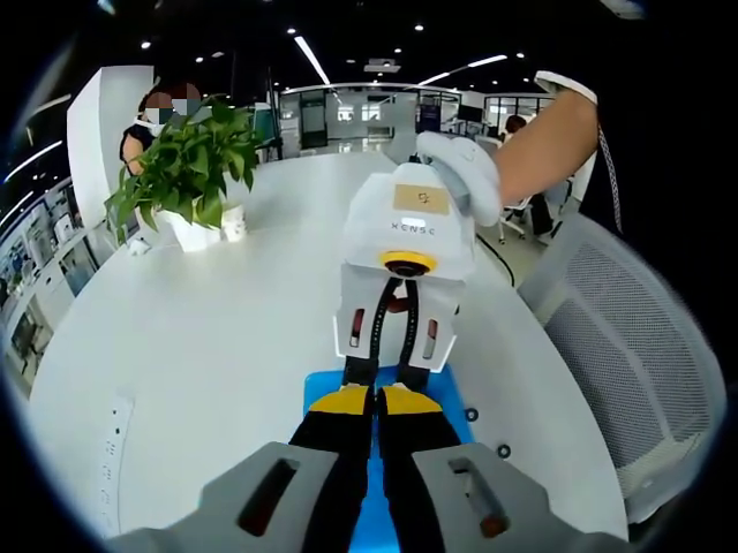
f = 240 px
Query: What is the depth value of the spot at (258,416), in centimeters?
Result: 19.4 centimeters, roughly.
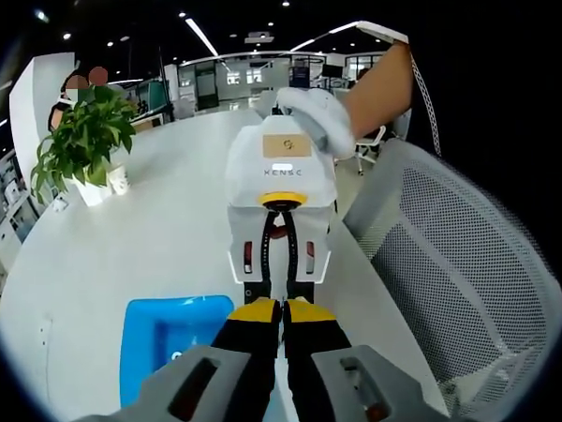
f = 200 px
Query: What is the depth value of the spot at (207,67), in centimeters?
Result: 410.6 centimeters, roughly.
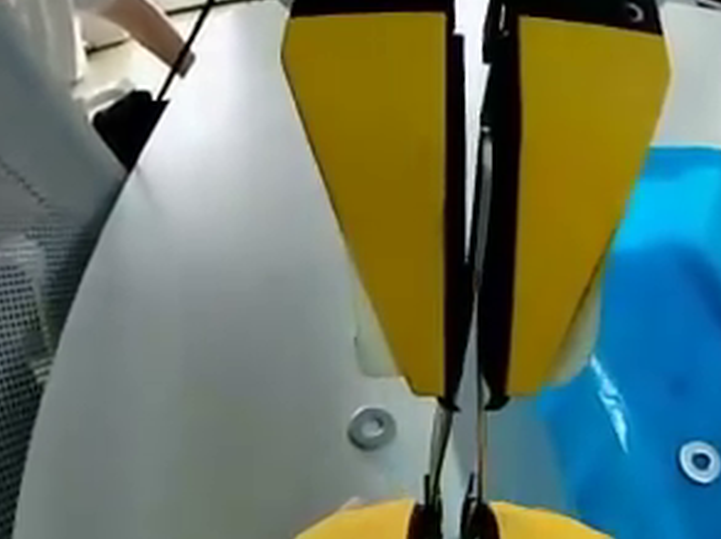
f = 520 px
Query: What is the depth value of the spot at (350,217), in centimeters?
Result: 6.2 centimeters, roughly.
